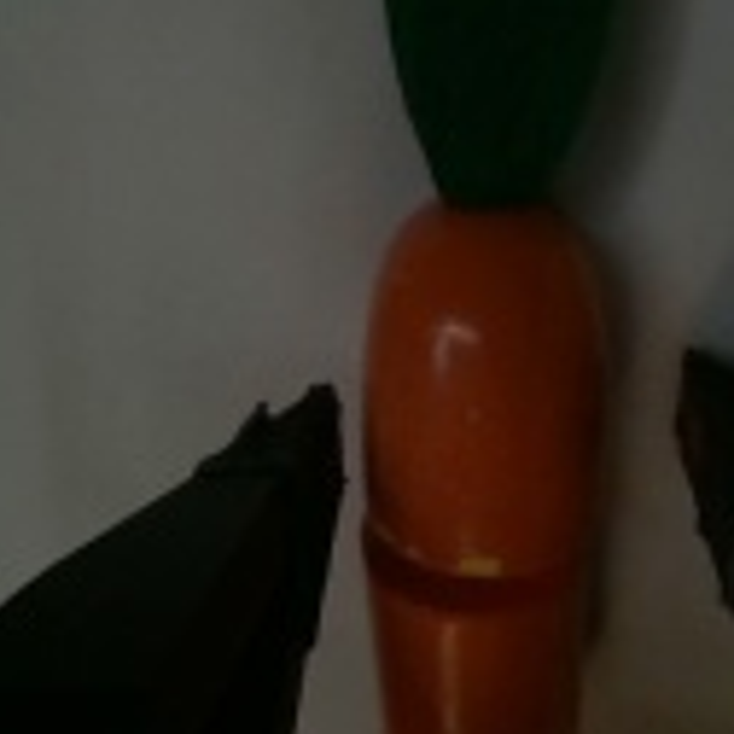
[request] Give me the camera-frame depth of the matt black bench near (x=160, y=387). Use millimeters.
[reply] no matt black bench visible
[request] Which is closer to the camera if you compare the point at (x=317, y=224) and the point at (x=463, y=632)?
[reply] the point at (x=463, y=632)
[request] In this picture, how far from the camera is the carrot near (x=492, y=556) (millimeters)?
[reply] 134 mm
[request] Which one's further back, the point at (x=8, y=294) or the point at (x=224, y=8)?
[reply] the point at (x=8, y=294)
